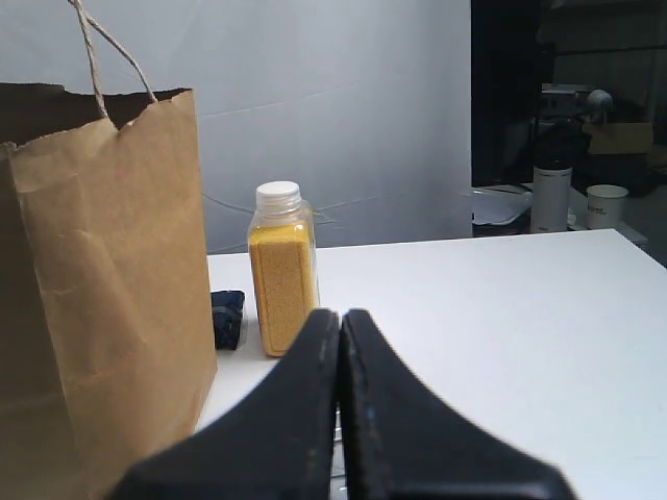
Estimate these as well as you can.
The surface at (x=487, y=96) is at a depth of 127 centimetres.
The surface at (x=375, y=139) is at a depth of 95 centimetres.
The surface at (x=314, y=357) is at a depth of 9 centimetres.
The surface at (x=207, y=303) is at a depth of 43 centimetres.
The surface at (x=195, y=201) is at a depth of 39 centimetres.
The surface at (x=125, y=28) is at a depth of 89 centimetres.
